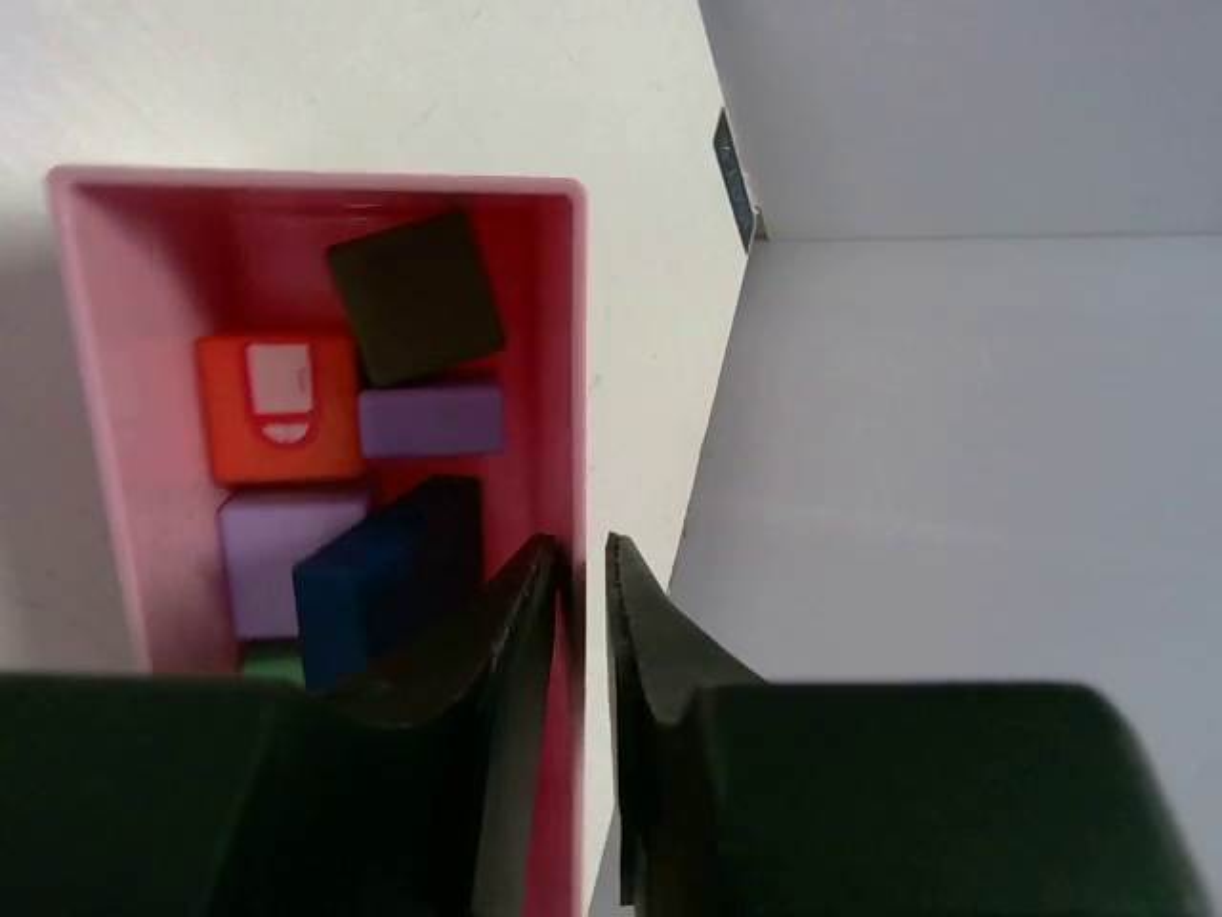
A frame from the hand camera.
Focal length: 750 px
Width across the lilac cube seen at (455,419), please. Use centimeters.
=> 1.4 cm.
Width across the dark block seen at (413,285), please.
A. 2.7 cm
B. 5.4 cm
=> A. 2.7 cm
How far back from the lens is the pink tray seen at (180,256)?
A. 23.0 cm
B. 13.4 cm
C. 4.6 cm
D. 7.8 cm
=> B. 13.4 cm
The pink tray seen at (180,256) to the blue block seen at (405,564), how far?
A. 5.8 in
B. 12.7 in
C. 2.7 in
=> C. 2.7 in
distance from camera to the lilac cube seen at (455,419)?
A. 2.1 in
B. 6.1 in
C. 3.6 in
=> B. 6.1 in
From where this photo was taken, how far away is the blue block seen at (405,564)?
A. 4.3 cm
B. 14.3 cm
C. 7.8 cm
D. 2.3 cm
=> B. 14.3 cm
